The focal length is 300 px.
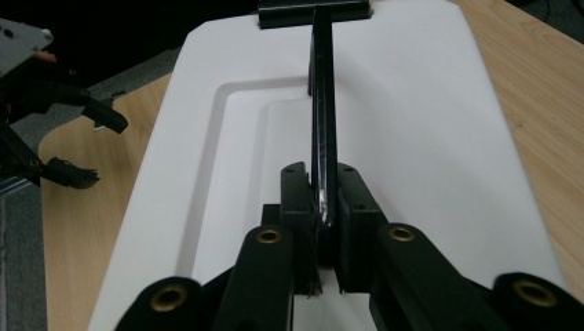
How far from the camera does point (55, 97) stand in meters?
0.28

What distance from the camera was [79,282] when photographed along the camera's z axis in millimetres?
283

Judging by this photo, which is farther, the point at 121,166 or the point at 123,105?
the point at 123,105

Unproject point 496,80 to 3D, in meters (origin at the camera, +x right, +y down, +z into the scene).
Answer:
(0.215, -0.089, 0.312)

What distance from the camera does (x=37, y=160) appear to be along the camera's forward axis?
0.24 metres

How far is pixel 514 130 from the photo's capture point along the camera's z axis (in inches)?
11.09

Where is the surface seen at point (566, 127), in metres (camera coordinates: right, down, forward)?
(0.254, -0.035, 0.274)

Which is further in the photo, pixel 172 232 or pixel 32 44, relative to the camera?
pixel 32 44

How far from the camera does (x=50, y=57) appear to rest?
0.921 feet

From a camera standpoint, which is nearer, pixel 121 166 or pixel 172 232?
pixel 172 232

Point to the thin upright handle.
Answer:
[321, 104]

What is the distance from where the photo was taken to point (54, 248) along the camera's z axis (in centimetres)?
30.6

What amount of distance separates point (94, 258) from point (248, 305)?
0.31 m

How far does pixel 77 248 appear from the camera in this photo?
30.1 centimetres

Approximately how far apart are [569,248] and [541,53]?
0.21 meters

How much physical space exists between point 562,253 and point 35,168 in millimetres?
421

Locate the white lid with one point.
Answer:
[413, 138]

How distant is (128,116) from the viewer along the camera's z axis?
0.38m

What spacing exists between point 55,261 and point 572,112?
52.2cm
